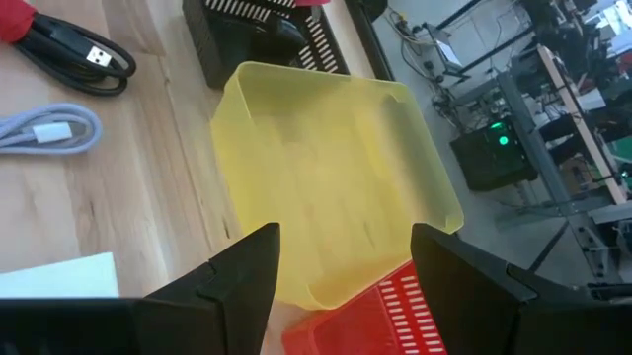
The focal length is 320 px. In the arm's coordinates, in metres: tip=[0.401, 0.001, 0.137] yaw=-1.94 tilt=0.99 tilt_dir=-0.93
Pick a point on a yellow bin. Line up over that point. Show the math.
Yellow bin: pixel (336, 177)
Where the gripper would land: (187, 279)
Error right in the image ≈ 0.145 m
Error up in the image ≈ 0.121 m
Image right, in the arm's axes = (cos(yaw), sin(yaw)) = (cos(-1.94), sin(-1.94)) = (-0.361, -0.933)
Image up, in the arm's axes = (-sin(yaw), cos(yaw)) = (0.933, -0.361)
Move = error right * image right + error up * image up = 0.145 * (-0.361, -0.933) + 0.121 * (0.933, -0.361) = (0.061, -0.179) m
Target = tip + move = (0.401, 0.001) + (0.061, -0.179) = (0.462, -0.178) m
Distance to move = sqrt(0.061^2 + (-0.179)^2) = 0.189 m
Already lined up (within 0.02 m)? 0.189 >= 0.02, so no
